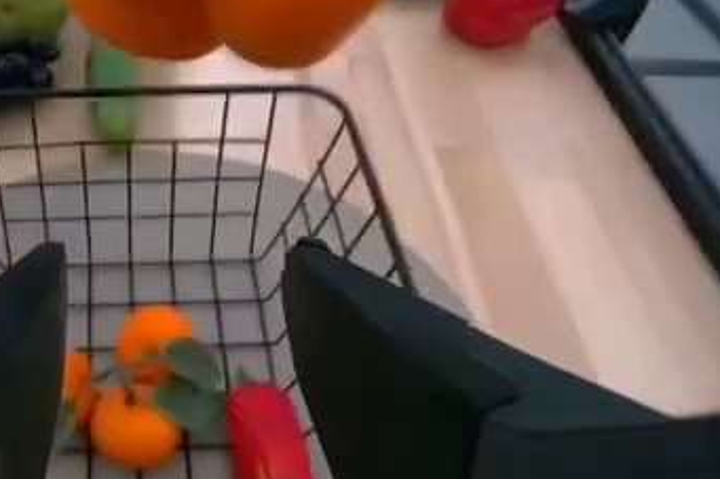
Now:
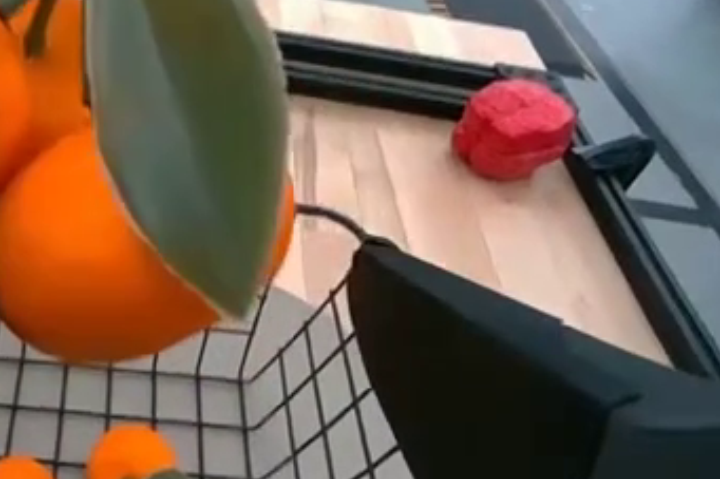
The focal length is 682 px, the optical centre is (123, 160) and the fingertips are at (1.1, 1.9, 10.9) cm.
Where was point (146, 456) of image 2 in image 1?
[165, 330]
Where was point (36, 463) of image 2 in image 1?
[76, 352]
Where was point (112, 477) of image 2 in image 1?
[137, 349]
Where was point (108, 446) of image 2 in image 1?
[132, 326]
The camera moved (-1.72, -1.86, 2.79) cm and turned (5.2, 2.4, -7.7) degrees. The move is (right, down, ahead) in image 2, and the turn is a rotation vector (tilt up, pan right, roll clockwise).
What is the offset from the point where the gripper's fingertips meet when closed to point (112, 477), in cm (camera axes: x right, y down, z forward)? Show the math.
Match in image 1: (137, 349)
Lens distortion: small
Without the rotation = (137, 349) rotated by (-5.2, -2.4, 7.7) degrees = (78, 416)
Parallax in y = 416 - 477 = -61 px
Pixels from centre = 416 - 160 = 256 px
Depth = (focal length * move down - pixels from centre * move ahead) / parallax = (682 * (-1.86) - 256 * 2.79) / (-61) = (-1268.52 - 714.24) / (-61) = -1982.76 / (-61) = 32.5 cm
Right of the camera ~ -0.5 cm
Down from the camera ~ 15.3 cm
From the fingertips = (right, down, depth) - fingertips = (-0.5, 15.3, 32.5) - (1.1, 1.9, 10.9) = (-1.6, 13.4, 21.6) cm
Between the fingers? no
